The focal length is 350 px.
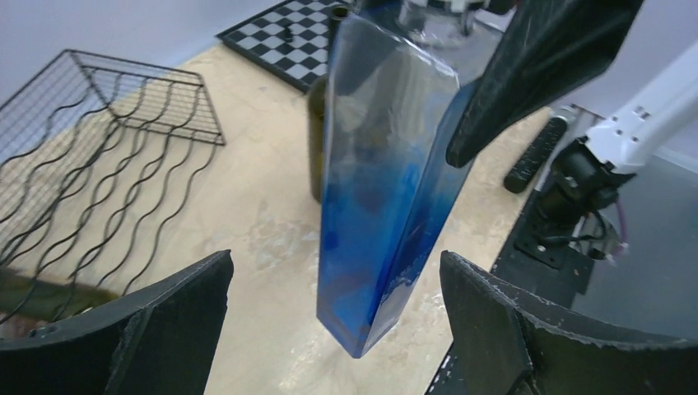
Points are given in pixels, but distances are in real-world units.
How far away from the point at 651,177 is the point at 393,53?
2.374 feet

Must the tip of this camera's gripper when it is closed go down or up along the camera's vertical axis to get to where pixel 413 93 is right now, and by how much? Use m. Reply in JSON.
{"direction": "up", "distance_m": 0.064}

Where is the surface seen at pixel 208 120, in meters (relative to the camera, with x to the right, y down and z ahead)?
(-0.263, -0.145, 0.635)

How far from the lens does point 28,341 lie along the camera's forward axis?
0.06 metres

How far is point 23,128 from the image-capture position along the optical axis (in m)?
0.57

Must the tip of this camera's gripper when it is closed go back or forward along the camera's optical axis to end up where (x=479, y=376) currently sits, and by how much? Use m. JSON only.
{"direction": "back", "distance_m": 0.042}

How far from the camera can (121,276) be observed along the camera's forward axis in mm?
465

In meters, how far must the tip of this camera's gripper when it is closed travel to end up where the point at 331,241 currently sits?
0.08

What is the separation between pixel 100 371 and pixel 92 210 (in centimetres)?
56.1

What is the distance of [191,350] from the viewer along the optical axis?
10.7 centimetres

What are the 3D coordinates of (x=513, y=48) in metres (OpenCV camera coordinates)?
(0.052, -0.049, 0.114)

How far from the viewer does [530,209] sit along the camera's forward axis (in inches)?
22.44

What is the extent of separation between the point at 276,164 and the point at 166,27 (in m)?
0.38

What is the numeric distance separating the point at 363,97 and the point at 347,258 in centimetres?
10.9

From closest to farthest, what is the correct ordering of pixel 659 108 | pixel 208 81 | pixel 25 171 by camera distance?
pixel 659 108
pixel 25 171
pixel 208 81

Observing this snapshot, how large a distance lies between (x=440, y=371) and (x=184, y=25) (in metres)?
0.78

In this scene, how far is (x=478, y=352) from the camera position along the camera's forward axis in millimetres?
107

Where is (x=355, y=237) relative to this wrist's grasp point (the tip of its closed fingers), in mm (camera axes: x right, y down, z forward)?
(9, -3, 55)

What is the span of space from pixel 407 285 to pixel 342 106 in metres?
0.14

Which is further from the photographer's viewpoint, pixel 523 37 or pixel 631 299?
pixel 631 299

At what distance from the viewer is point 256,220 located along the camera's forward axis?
1.739 feet

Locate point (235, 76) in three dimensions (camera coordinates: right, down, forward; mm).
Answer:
(-239, -251, 708)

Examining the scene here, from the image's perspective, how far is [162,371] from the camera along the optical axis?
9.1 cm

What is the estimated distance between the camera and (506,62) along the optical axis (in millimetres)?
116

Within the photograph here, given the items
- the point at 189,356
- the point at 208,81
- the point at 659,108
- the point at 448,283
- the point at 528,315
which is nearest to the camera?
the point at 528,315

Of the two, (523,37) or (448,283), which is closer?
(523,37)

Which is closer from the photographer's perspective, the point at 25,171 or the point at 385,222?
the point at 385,222
